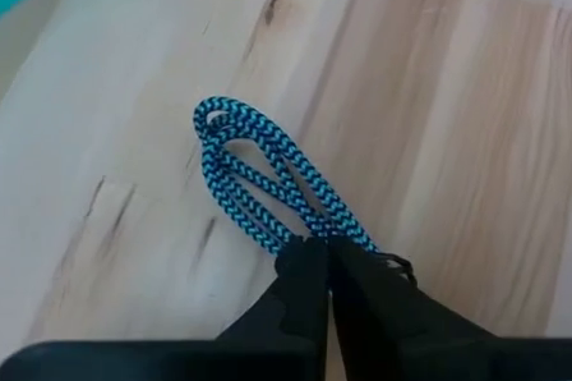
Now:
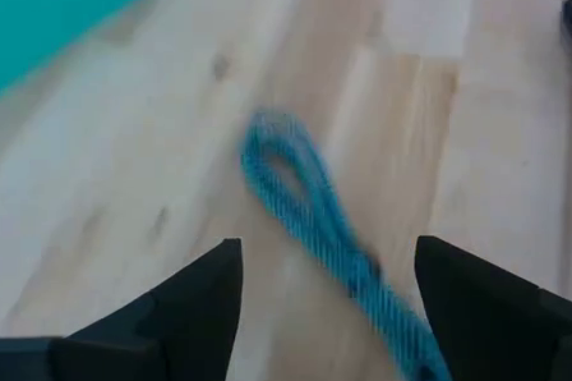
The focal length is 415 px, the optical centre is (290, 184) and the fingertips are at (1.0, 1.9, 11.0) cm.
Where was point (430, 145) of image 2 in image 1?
[567, 130]
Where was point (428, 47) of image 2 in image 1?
out of view
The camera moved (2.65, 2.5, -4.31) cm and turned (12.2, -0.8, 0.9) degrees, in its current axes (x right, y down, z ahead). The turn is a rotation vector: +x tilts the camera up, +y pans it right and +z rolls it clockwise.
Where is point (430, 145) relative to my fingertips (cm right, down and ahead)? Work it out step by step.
Same point in image 1: (567, 130)
Lens distortion: small
Corrected for the turn = (567, 130) rotated by (-12.2, 0.8, -0.9) degrees = (574, 214)
Parallax in x = 574 - 430 = 144 px
Pixels from centre = 574 - 290 = 284 px
Depth = (focal length × move right - pixels from centre × move ahead) / parallax = (415 × 2.65 - 284 × (-4.31)) / 144 = (1099.75 - (-1224.04)) / 144 = 2323.79 / 144 = 16.1 cm
Right of the camera = (x - centre x) × depth / focal length = (430 - 290) × 16.1 / 415 = 5.4 cm
Down from the camera = (y - centre y) × depth / focal length = (145 - 184) × 16.1 / 415 = -1.5 cm
From the fingertips = (right, down, depth) - fingertips = (5.4, -1.5, 16.1) - (1.0, 1.9, 11.0) = (4.4, -3.4, 5.1) cm
Between the fingers? no
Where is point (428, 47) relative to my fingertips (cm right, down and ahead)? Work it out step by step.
Same point in image 1: out of view, so can't triangulate
Depth ≈ 18.2 cm
Right of the camera = (x - centre x) × depth / focal length = (428 - 290) × 18.2 / 415 = 6.1 cm
Down from the camera = (y - centre y) × depth / focal length = (47 - 184) × 18.2 / 415 = -6.0 cm
From the fingertips = (right, down, depth) - fingertips = (6.1, -6.0, 18.2) - (1.0, 1.9, 11.0) = (5.1, -7.9, 7.2) cm
Between the fingers? no
